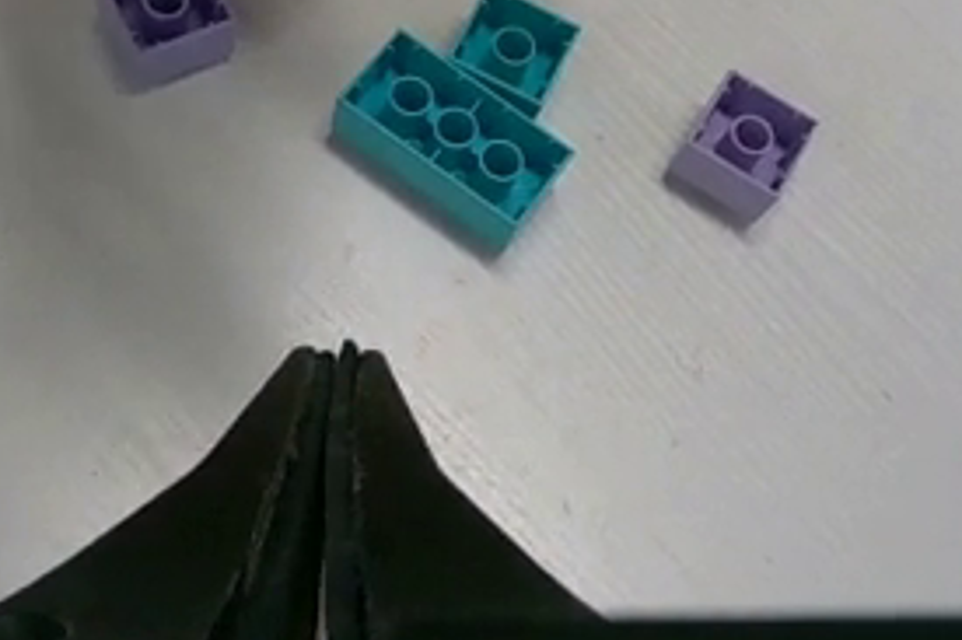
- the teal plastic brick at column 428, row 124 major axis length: 6.5 centimeters
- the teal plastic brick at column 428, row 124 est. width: 3.8 centimeters
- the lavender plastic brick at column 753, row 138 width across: 3.1 centimeters
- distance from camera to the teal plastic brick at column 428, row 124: 40.6 centimeters
